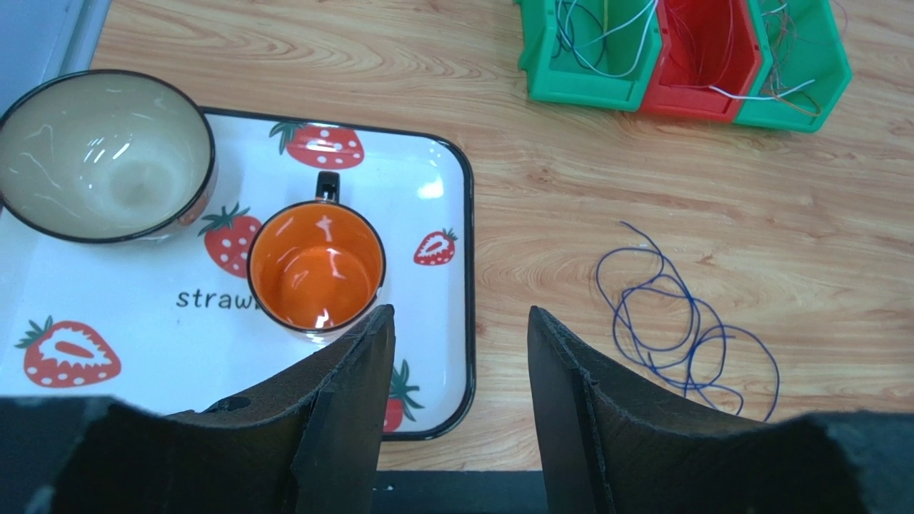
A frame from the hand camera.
Moving the orange mug at pixel x=317, y=268 over to the cream bowl at pixel x=102, y=155 requires a horizontal shift in the frame to the left.
To align with the gripper, the strawberry-print tray at pixel x=430, y=182 must be shifted in the image frame to the right.
The way the orange mug at pixel x=317, y=268 must go, vertically in the frame, to land at the cream bowl at pixel x=102, y=155 is up.
Looking at the image, the strawberry-print tray at pixel x=430, y=182 is positioned relative to the orange mug at pixel x=317, y=268 in this vertical direction: up.
